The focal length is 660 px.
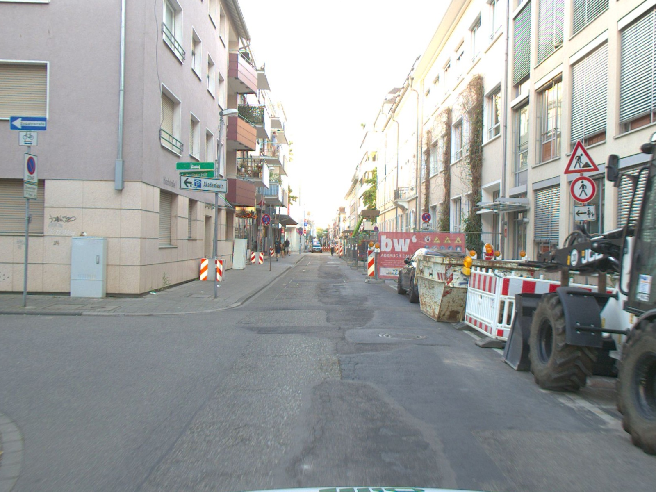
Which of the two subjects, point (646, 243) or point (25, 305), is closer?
point (646, 243)

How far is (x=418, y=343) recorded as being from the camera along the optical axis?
988 cm

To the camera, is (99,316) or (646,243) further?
(99,316)

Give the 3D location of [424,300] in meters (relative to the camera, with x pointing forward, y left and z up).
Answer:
(15.00, -2.20, -1.18)

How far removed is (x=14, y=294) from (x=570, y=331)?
14.2m

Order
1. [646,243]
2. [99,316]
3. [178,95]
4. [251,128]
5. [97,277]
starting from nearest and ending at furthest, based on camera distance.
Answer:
[646,243] → [99,316] → [97,277] → [178,95] → [251,128]

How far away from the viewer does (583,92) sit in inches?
716

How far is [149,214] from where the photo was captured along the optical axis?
1727cm

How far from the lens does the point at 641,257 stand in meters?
5.89

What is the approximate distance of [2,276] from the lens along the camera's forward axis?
16232mm

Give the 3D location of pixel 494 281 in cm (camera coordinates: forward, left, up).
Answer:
(1058, -267, -55)

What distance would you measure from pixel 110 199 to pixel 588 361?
41.0 feet

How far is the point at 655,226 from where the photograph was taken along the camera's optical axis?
571 cm

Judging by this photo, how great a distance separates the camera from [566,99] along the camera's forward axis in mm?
19197

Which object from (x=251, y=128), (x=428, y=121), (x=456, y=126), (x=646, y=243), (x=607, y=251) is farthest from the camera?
(x=428, y=121)

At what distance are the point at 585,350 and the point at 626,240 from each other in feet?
3.79

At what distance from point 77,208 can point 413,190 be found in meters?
37.2

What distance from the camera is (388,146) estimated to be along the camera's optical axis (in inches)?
2776

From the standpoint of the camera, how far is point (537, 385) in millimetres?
7168

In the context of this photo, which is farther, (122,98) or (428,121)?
(428,121)

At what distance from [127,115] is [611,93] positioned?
1201cm

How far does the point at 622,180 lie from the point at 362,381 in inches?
130

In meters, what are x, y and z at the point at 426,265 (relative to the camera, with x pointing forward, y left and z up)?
(14.60, -2.18, -0.41)
